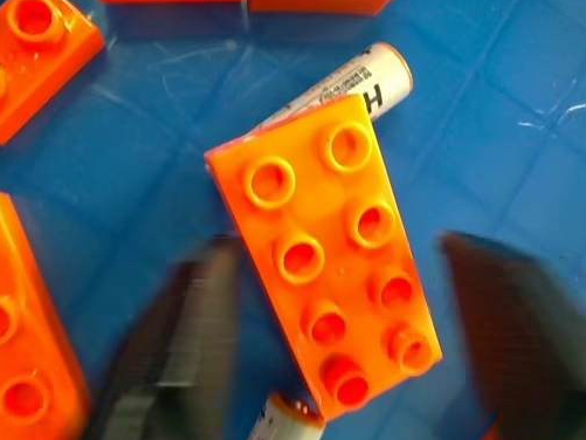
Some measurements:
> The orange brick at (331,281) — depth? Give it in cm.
9.4 cm
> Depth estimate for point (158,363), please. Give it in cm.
6.5 cm
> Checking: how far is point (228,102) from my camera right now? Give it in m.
0.114 m
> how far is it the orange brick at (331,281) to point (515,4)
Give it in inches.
4.1 in
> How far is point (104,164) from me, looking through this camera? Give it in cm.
10.6 cm
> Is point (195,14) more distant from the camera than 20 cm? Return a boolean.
false
